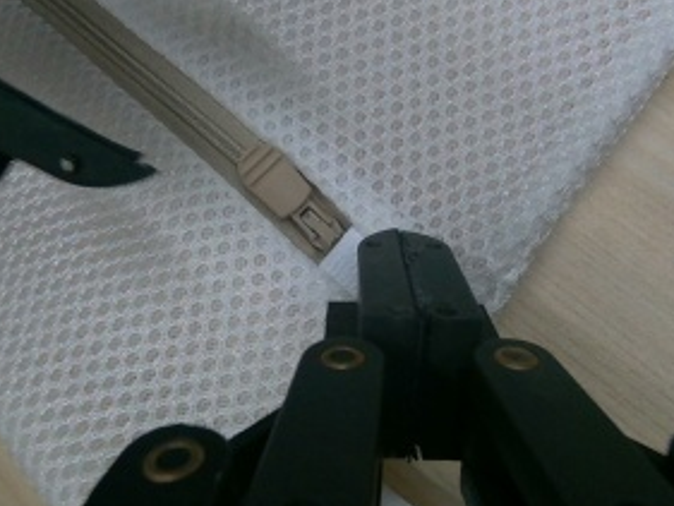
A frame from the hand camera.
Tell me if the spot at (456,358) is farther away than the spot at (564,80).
no
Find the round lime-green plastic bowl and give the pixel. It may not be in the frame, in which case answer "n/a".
n/a
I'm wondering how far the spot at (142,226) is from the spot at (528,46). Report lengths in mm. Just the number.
99
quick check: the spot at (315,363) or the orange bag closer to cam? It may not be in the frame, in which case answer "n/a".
n/a
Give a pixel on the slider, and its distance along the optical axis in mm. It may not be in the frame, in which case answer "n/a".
(272,185), 121 mm
